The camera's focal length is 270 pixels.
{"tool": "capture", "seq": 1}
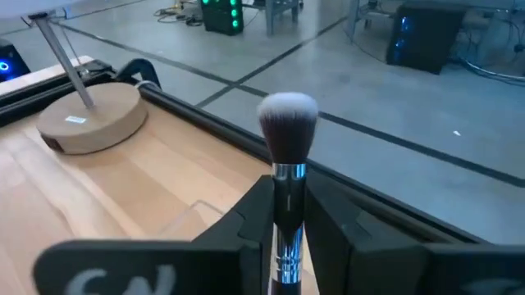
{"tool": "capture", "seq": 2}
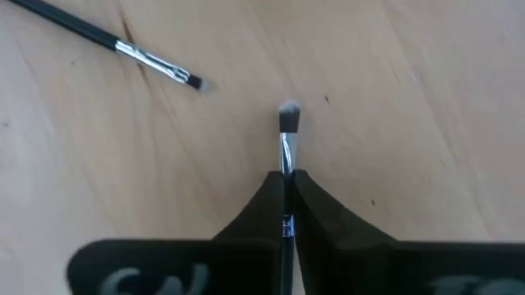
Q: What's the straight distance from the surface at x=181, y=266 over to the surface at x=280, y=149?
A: 0.08 m.
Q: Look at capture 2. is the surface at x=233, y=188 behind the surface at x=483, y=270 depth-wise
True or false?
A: True.
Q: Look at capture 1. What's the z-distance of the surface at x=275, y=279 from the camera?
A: 0.10 m.
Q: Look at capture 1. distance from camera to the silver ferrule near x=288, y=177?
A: 0.09 m.
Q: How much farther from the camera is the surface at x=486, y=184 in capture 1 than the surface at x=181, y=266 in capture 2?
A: 1.27 m.
